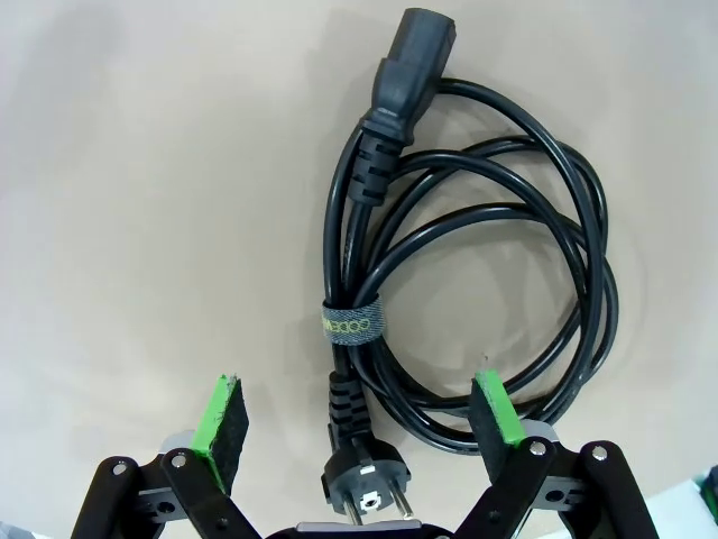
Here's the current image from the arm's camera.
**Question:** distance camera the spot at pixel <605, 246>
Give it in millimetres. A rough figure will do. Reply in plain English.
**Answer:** Somewhere near 150 mm.

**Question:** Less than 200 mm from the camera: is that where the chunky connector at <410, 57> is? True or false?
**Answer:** True.

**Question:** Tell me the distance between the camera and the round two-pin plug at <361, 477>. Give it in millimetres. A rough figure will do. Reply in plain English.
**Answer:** Roughly 142 mm from the viewpoint.

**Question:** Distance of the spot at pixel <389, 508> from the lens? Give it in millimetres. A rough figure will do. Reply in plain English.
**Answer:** Its depth is about 190 mm.

